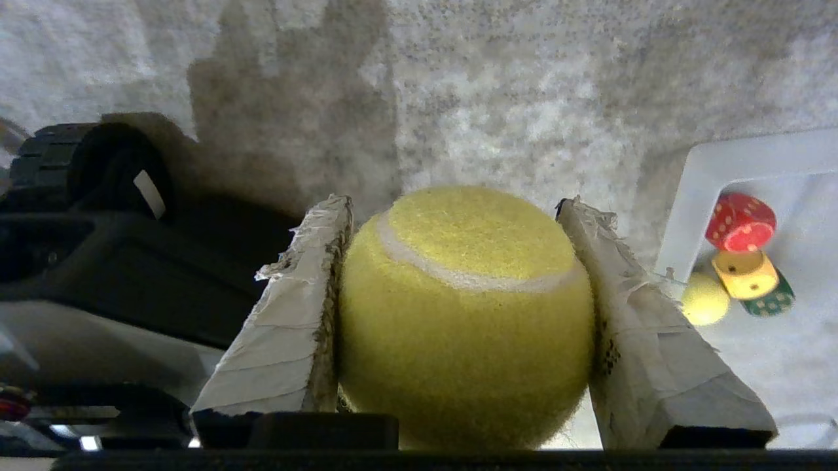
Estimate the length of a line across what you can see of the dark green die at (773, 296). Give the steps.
Real size ≈ 5.4 cm
Endpoints: (753, 315), (788, 284)
Size in the image = √((788 − 753)² + (315 − 284)²) = 47 px
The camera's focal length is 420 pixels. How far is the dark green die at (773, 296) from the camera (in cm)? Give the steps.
Distance from the camera = focal length × real size ÷ size in the image = 420 × 5.4 ÷ 47 = 48.3 cm
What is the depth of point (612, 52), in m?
0.368
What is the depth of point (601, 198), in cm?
47.3
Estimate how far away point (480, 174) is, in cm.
46.0
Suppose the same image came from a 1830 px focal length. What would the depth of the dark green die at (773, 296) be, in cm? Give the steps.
Distance from the camera = focal length × real size ÷ size in the image = 1830 × 5.4 ÷ 47 = 210.3 cm
